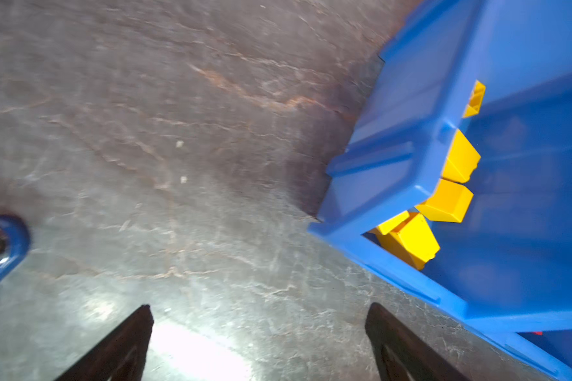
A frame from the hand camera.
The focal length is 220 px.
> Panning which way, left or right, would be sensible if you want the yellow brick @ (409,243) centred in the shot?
right
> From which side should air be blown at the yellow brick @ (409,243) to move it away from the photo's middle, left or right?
left
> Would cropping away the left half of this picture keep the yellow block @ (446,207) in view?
yes
